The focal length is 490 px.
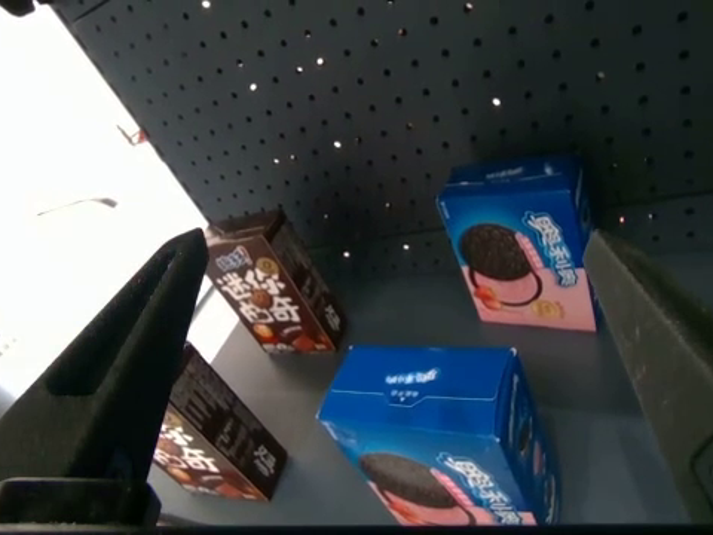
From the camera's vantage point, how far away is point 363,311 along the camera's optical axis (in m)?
0.516

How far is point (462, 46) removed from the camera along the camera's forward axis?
35.6 cm

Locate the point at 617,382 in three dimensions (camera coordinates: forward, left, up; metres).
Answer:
(0.345, -0.187, -0.082)

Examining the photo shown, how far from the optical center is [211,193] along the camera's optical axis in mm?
557

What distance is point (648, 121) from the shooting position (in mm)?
350

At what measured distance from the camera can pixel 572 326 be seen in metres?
0.389

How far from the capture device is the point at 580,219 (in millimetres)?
325

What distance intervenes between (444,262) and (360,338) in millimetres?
116

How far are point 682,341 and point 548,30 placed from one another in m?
0.310

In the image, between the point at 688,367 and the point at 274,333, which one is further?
the point at 274,333

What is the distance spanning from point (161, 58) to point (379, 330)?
32.9 centimetres

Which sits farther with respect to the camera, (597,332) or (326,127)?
(326,127)

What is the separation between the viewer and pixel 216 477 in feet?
1.261

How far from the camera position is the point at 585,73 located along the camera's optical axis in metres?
0.343

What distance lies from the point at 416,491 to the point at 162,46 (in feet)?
1.392

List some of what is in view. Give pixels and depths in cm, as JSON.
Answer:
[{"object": "blue cookie boxes", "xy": [440, 431], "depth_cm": 21.7}]

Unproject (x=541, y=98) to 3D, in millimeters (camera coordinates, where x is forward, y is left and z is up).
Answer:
(365, -139, 126)
